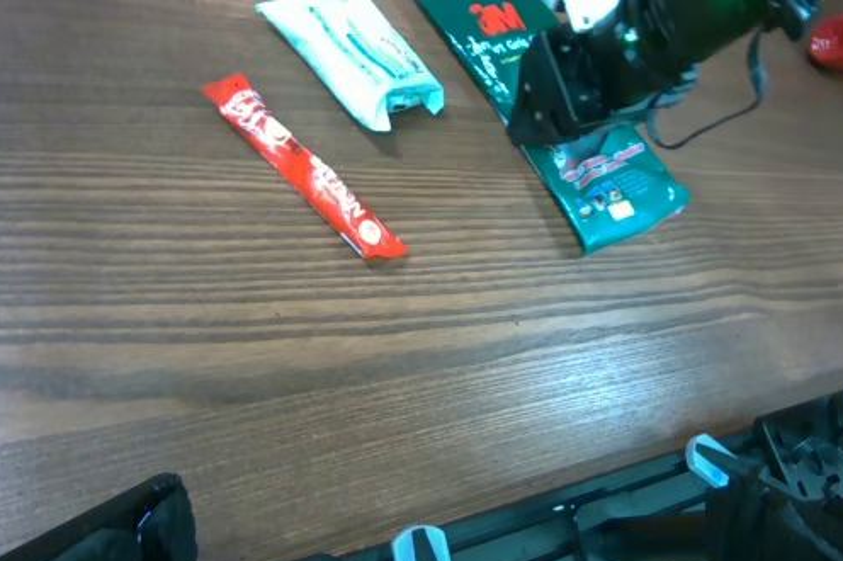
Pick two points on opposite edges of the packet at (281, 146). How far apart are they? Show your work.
Physical size ≈ 14.9 cm
Edge pixels: (219, 81), (386, 257)
Apparent size = √((386 − 219)² + (257 − 81)²) = 243 px
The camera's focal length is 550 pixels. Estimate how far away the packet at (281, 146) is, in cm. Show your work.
Distance from the camera = focal length × physical size / apparent size = 550 × 14.9 / 243 = 33.7 cm
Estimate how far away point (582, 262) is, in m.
0.410
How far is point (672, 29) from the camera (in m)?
0.290
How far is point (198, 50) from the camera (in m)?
0.353
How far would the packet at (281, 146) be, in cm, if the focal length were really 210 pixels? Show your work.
Distance from the camera = focal length × physical size / apparent size = 210 × 14.9 / 243 = 12.9 cm
